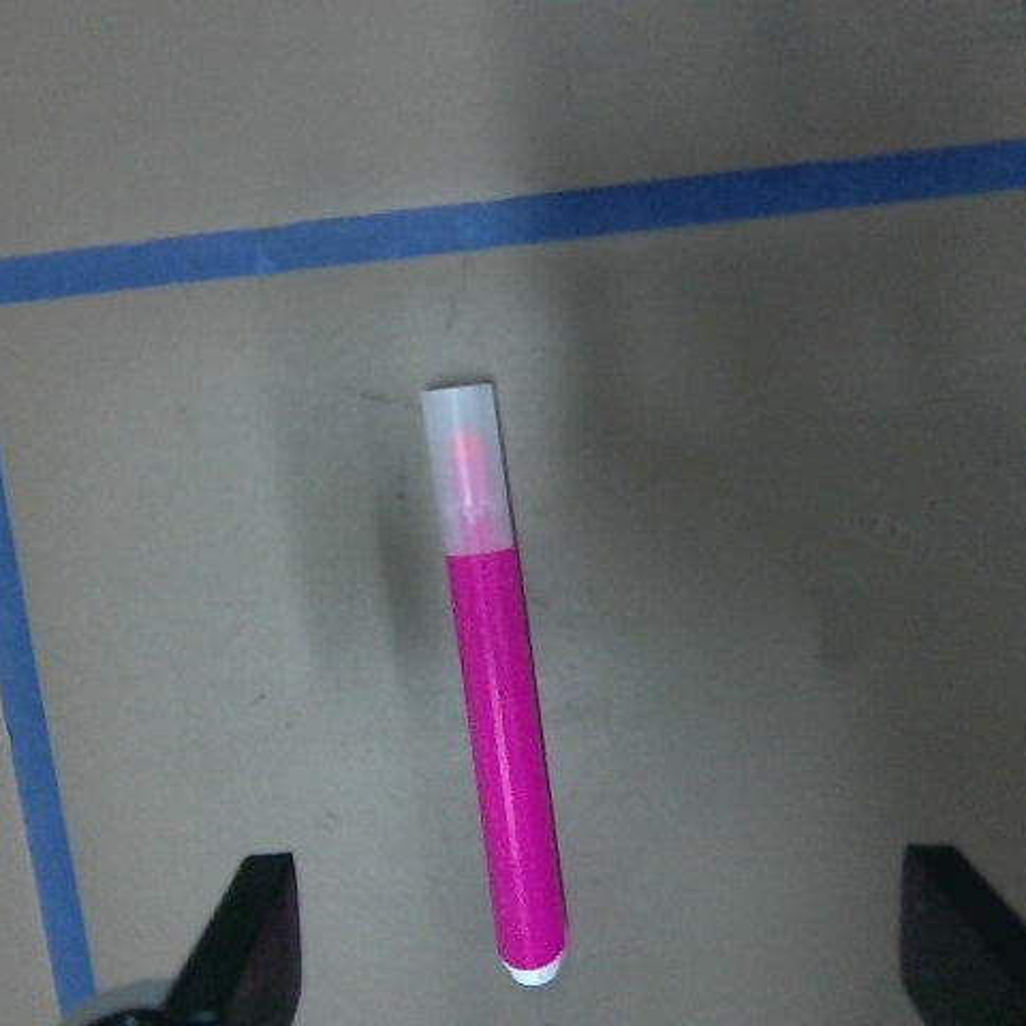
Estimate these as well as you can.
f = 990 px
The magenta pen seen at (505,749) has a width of 1.6 centimeters.
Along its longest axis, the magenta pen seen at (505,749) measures 13.2 centimeters.
